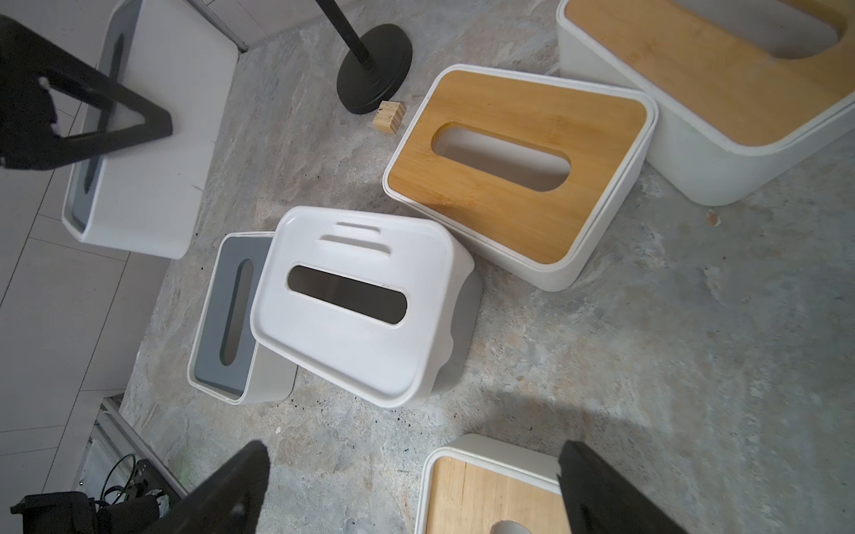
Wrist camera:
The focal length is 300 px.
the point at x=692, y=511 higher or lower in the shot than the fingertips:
lower
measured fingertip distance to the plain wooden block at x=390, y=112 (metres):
0.365
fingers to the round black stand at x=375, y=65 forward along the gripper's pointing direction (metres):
0.413
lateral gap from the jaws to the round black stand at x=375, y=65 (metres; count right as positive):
-0.055
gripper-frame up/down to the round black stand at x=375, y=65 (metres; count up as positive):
+0.152
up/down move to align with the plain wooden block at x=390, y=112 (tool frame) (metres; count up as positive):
+0.099
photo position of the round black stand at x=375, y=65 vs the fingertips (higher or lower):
higher
